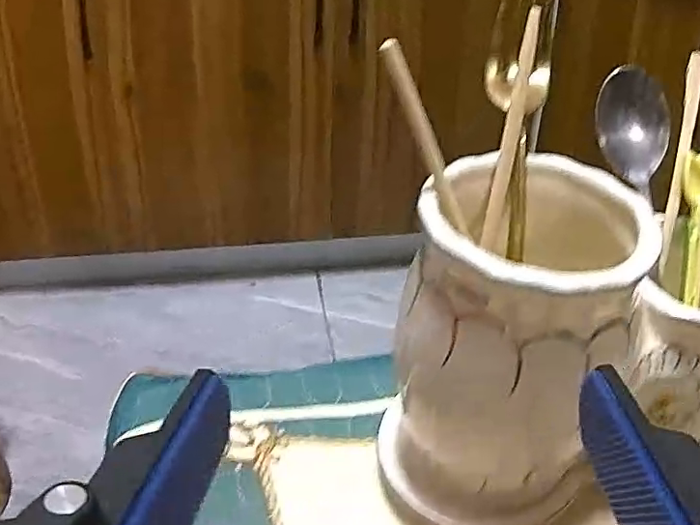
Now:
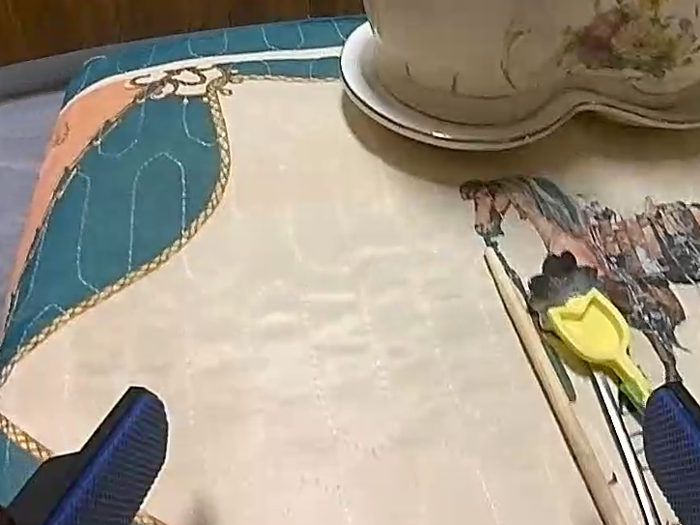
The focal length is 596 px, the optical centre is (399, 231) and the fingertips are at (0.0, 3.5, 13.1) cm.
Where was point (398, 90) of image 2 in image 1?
[430, 482]
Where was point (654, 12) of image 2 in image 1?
[661, 412]
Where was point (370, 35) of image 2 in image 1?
[406, 431]
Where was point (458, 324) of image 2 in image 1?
out of view
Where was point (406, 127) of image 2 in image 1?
[438, 519]
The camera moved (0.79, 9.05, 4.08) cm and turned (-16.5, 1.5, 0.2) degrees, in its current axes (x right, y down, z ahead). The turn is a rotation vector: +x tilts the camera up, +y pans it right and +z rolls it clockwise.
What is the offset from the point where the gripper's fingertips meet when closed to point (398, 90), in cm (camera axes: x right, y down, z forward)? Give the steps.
Same point in image 1: (430, 482)
Lens distortion: too large to triangulate
Depth: about 22.7 cm
Right of the camera = (x - centre x) * depth / focal length = (398 - 399) * 22.7 / 596 = 0.0 cm
Down from the camera = (y - centre y) * depth / focal length = (90 - 231) * 22.7 / 596 = -5.4 cm
Offset = (right, down, depth) - fingertips = (0.0, -5.4, 22.7) - (0.0, 3.5, 13.1) = (0.0, -8.9, 9.6) cm
Would the fingertips close on that exact spot? no
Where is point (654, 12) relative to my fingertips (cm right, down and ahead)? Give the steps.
Same point in image 1: (661, 412)
Lens distortion: too large to triangulate
Depth: about 19.9 cm
Right of the camera: about 9.6 cm
Down from the camera: about -8.2 cm
Offset = (right, down, depth) - fingertips = (9.6, -8.2, 19.9) - (0.0, 3.5, 13.1) = (9.6, -11.7, 6.8) cm
Would the fingertips close on that exact spot? no
